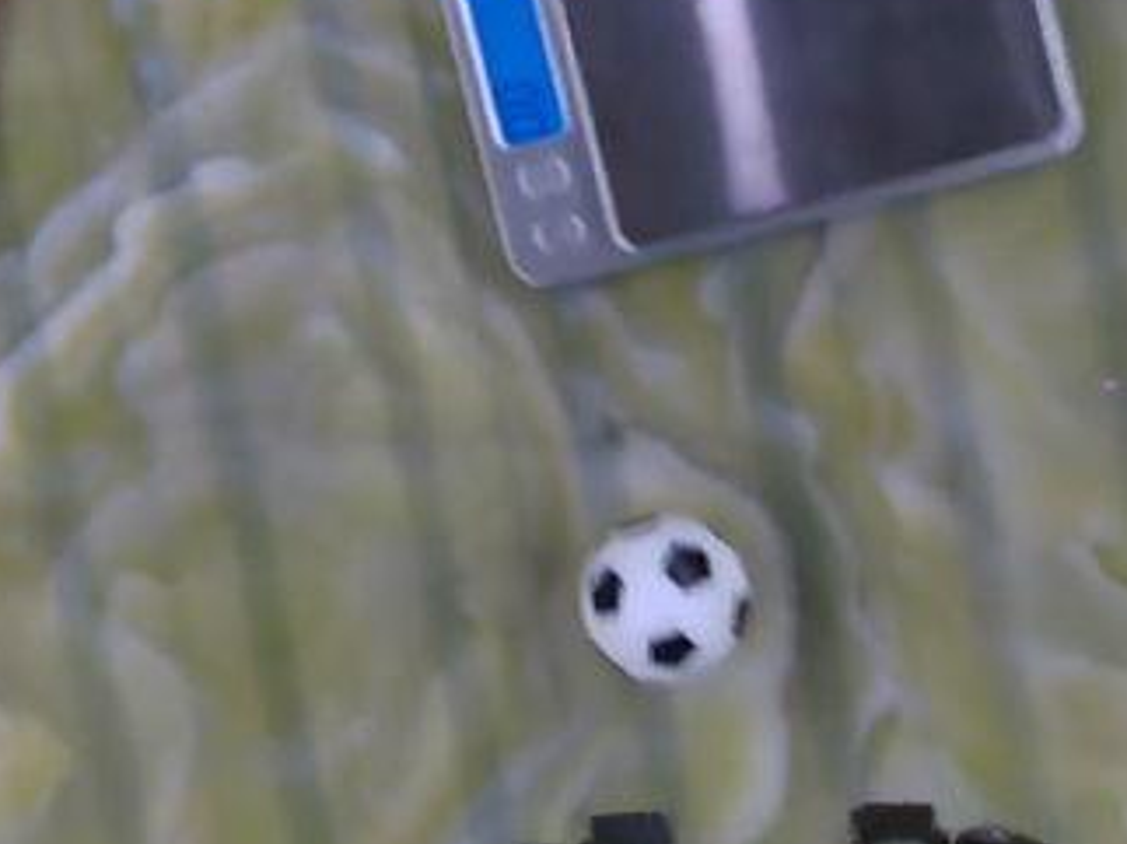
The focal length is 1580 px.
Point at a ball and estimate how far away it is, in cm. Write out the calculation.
Position in the image: (666, 572)
Endpoints: (605, 539), (724, 658)
Span in the image = √((724 − 605)² + (658 − 539)²) = 168 px
Real span ≈ 3.5 cm
Depth = focal length × real span / span in the image = 1580 × 3.5 / 168 = 32.9 cm
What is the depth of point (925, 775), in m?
0.35
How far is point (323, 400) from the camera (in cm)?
35.6
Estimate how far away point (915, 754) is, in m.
0.35
